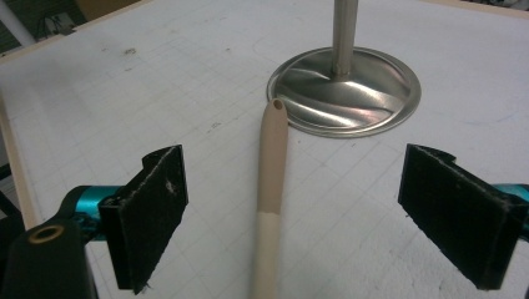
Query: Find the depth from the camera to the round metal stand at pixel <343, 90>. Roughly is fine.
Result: about 0.26 metres
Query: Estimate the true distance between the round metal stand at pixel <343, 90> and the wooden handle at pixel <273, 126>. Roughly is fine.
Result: about 0.08 metres
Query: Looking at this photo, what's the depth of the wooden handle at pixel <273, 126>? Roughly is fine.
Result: about 0.23 metres
